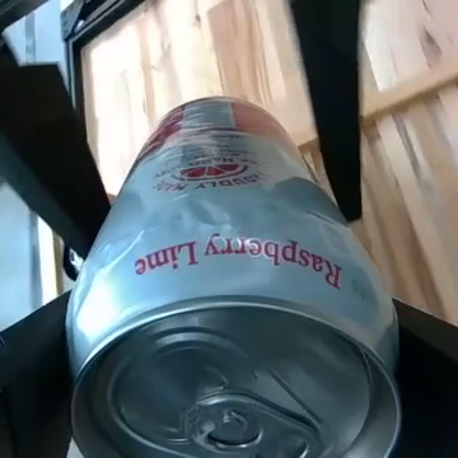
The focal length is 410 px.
Q: Find: distance between gripper tips and the silver lid. (in centimetres) Roughly is fine. Just the number.
A: 4
Q: In this image, how far are the gripper's fingertips from the Spindrift can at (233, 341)? (in centimetres) Roughly is fine. Just the number.
A: 4
